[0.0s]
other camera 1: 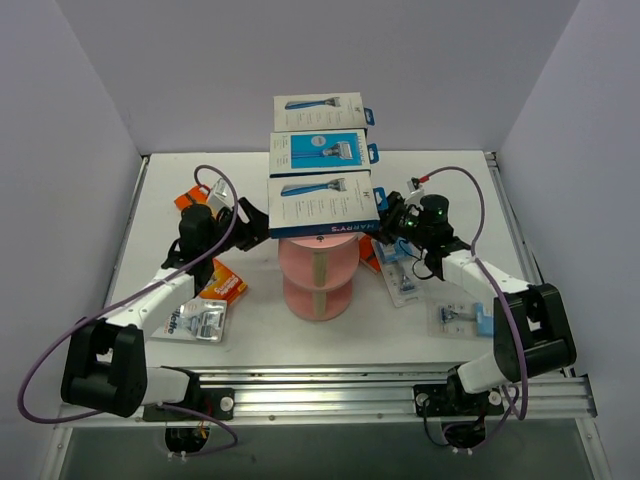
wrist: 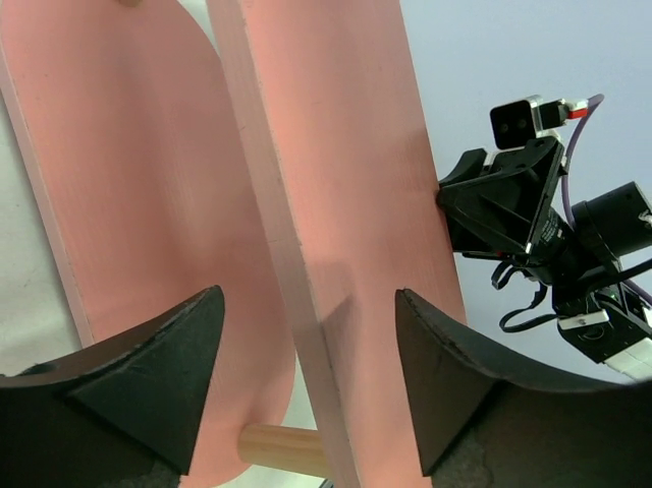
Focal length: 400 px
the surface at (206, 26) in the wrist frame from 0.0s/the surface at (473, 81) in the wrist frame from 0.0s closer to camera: The surface at (206, 26) in the wrist frame from 0.0s
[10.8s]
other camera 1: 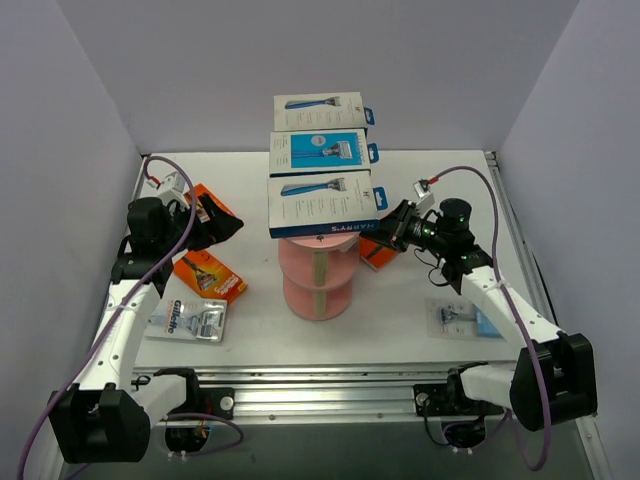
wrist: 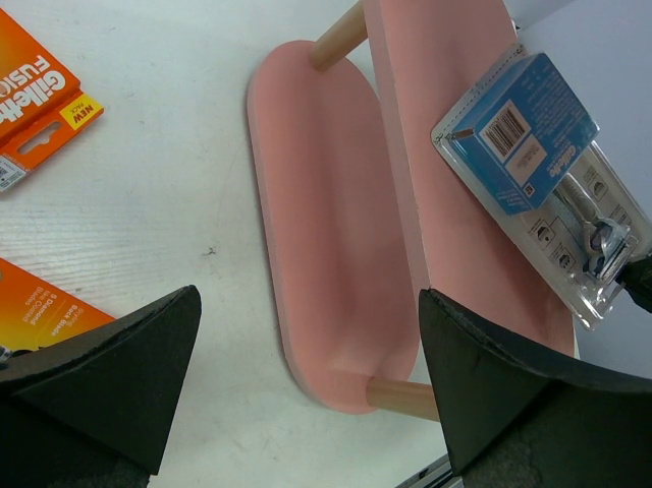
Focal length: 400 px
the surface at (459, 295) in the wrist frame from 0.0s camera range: 29 centimeters
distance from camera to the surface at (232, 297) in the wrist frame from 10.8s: 37 centimeters
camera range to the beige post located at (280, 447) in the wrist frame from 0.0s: 29 centimeters
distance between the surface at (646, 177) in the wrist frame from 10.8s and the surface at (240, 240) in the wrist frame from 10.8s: 75 centimeters
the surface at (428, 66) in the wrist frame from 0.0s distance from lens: 78 centimeters
